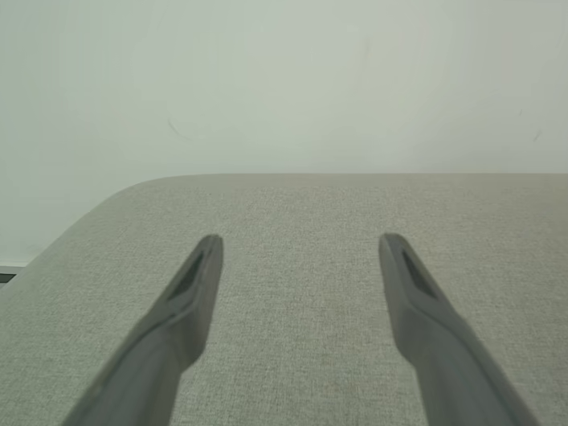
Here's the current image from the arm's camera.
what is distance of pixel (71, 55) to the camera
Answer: 65.5 cm.
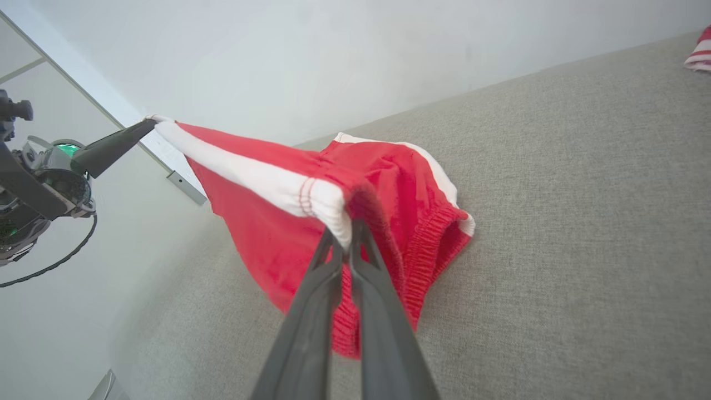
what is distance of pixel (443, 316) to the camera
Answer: 16.0 cm.
